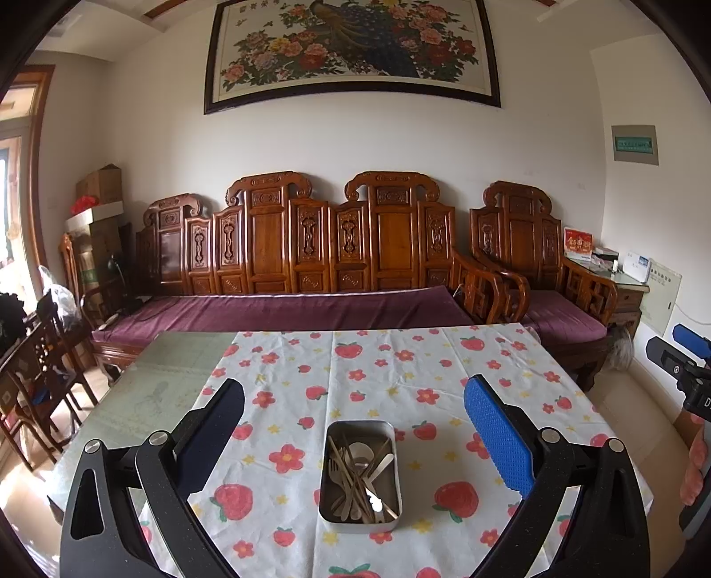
Question: How far does pixel <437, 340> sit from pixel <259, 365>, in millimeters?
Answer: roughly 537 mm

Question: What's the camera depth reading for the flowered tablecloth at <378, 369>, in millimeters? It may not be in the frame, in which case answer "n/a".
Answer: roughly 702 mm

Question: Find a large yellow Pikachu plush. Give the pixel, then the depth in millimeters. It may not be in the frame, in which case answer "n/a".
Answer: n/a

Question: Give a pixel on a carved wooden sofa, and its distance along the optical axis in millimeters. It may not be in the frame, in which case answer "n/a".
Answer: <311, 249>, 1461 mm

Question: How much distance separates the camera from the rectangular metal tray, in millimeters? It may not be in the frame, in which case answer "n/a".
Answer: roughly 331 mm

